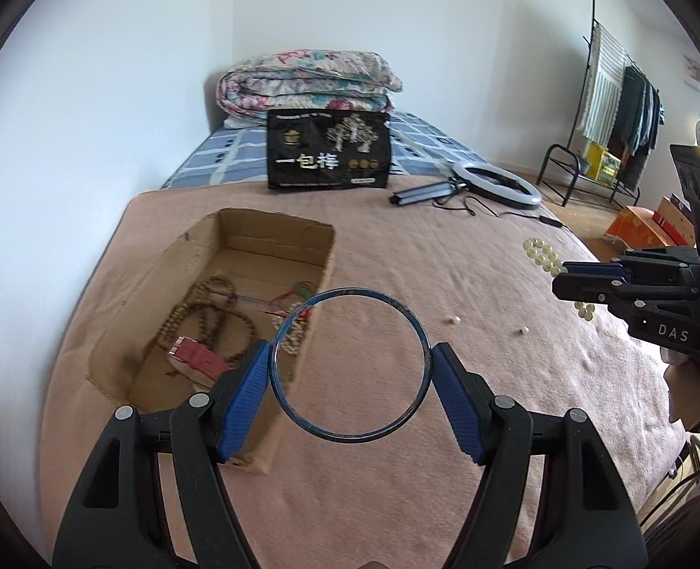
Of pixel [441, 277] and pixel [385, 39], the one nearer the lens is pixel [441, 277].
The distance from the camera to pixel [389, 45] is 1.116 metres.
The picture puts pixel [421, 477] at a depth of 0.181 metres.
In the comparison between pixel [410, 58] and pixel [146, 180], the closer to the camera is pixel [146, 180].
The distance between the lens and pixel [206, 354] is 0.182 metres.
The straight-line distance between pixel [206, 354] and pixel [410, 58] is 1.741 metres.
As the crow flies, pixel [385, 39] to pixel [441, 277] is 1.532 metres.
